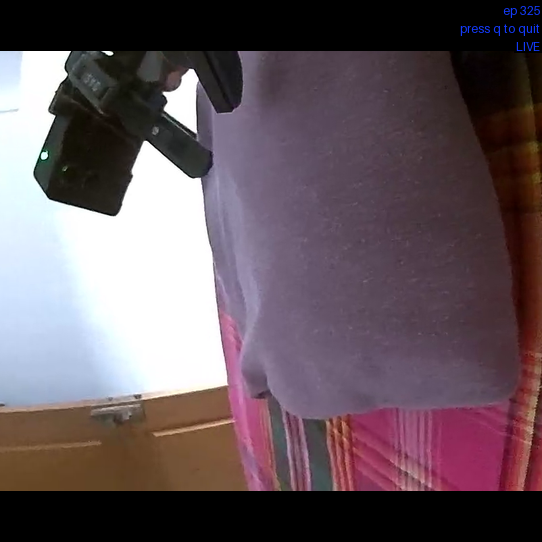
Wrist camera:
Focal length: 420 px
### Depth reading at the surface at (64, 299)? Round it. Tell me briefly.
About 5 feet.

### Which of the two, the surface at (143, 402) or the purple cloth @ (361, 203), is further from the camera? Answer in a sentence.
My answer is the surface at (143, 402).

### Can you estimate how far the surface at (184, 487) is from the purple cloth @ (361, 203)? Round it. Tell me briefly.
roughly 5 feet

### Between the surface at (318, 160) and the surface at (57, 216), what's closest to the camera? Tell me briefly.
the surface at (318, 160)

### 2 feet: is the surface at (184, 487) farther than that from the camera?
yes

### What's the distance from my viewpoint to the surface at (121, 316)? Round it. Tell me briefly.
Approximately 5 feet.

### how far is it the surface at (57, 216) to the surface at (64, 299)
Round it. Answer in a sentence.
That's roughly 1 foot.

